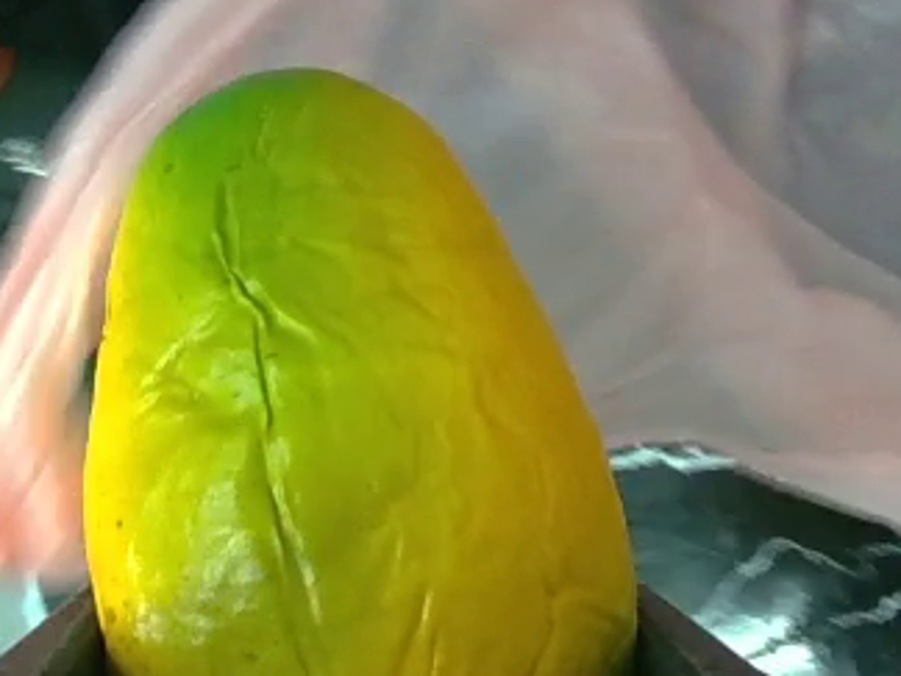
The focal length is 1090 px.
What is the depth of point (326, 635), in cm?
10.4
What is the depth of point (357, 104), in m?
0.128
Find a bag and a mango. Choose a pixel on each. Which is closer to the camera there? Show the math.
Bag: at (796, 198), depth ≈ 29.0 cm
Mango: at (351, 518), depth ≈ 10.6 cm
Comparison: 10.6 < 29.0
Closer: mango
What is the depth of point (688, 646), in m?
0.114
